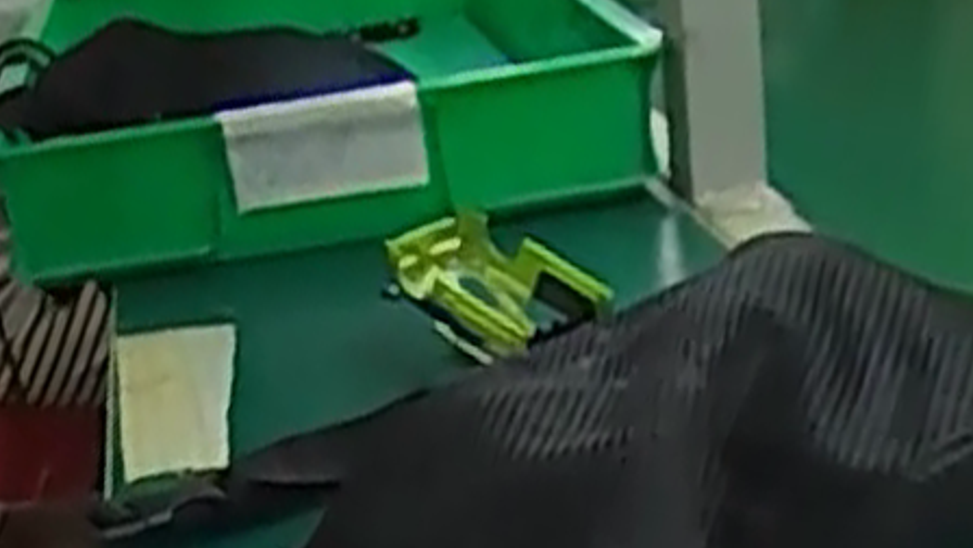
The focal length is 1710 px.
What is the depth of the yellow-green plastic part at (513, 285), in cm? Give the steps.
Endpoints: (385, 242), (612, 298)
Real size: about 10.1 cm
Size in pixels = sqrt((612 - 385)^2 + (298 - 242)^2) = 234 px
Distance from the camera = focal length * real size / size in pixels = 1710 * 10.1 / 234 = 73.8 cm
